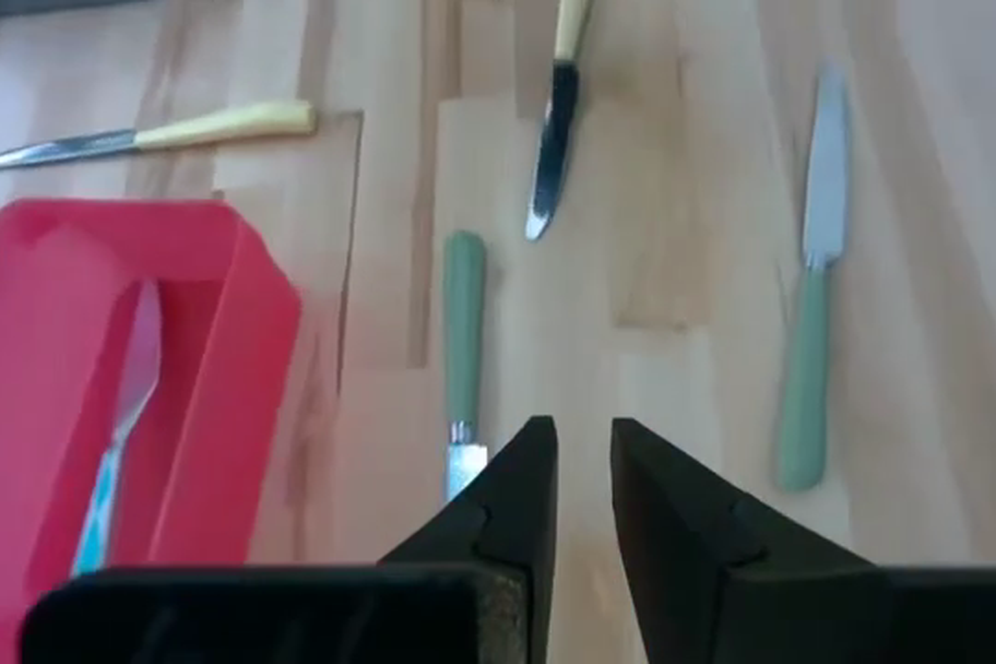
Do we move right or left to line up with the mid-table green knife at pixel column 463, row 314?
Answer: Left.
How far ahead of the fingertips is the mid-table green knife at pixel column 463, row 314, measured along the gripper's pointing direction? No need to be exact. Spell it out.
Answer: Seven inches.
